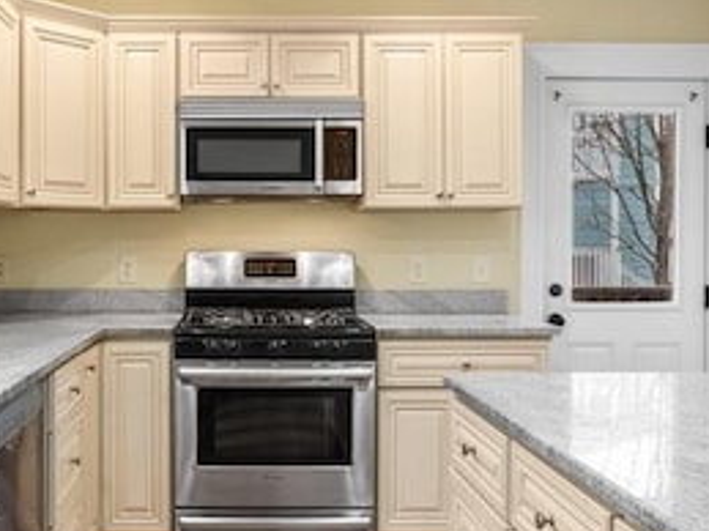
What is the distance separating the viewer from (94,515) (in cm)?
300

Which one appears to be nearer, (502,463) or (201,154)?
(502,463)

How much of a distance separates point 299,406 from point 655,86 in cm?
229

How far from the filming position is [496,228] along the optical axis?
388 cm

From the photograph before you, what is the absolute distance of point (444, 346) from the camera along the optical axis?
326 centimetres

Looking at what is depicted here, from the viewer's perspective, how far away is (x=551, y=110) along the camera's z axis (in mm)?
3941

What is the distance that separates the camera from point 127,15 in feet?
11.6

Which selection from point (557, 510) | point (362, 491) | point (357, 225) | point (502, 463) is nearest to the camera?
point (557, 510)

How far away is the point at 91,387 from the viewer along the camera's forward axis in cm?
291

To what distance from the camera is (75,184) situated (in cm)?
326

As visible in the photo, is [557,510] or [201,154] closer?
[557,510]

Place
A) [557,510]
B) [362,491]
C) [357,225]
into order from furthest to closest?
[357,225] > [362,491] > [557,510]

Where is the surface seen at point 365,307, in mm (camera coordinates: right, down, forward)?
(30, 190, 3798)

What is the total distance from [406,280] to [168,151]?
4.09ft

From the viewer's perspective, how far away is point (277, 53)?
11.3ft

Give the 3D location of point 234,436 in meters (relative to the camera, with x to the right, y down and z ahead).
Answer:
(-0.48, 0.66, 3.12)

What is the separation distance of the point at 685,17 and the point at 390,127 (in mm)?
1574

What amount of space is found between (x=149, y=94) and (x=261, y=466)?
1617mm

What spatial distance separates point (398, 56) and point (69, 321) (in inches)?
71.0

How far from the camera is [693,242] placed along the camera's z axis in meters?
4.02

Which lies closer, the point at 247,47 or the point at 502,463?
the point at 502,463

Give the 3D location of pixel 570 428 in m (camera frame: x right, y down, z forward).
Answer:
(0.39, 0.30, 1.61)

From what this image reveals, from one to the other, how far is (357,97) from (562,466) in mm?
2322
